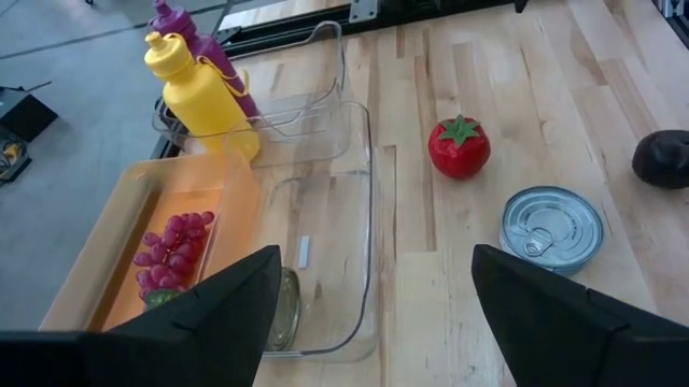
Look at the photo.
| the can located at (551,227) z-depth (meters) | 0.323 |
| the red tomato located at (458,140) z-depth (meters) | 0.367 |
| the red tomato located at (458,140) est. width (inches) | 2.4 |
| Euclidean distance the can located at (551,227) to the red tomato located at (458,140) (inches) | 4.8 |
